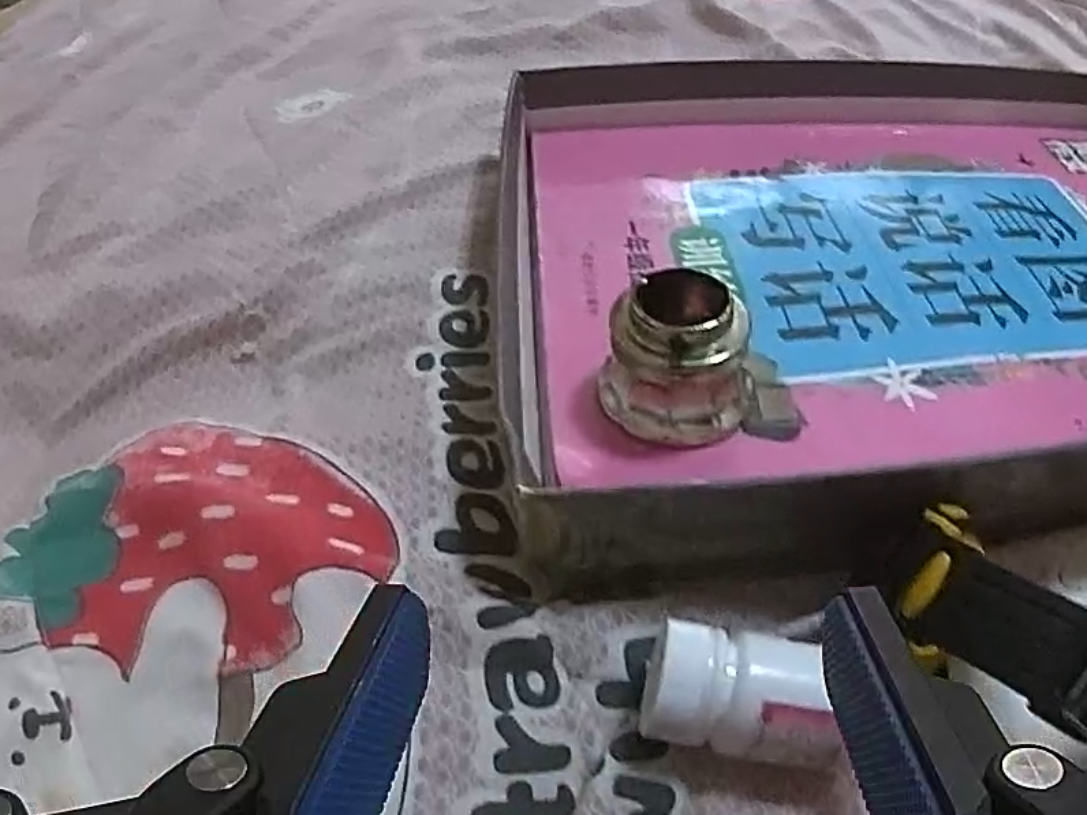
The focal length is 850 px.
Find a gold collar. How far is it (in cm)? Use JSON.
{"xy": [683, 358], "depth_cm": 21.2}
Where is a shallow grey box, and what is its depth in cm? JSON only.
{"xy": [717, 528], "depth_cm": 18.7}
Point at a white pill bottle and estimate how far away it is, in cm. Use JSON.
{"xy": [731, 685], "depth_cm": 15.8}
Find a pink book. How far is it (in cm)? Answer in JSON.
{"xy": [867, 269], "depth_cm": 28.3}
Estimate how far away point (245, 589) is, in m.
0.185
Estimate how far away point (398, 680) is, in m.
0.103
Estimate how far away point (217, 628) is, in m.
0.179
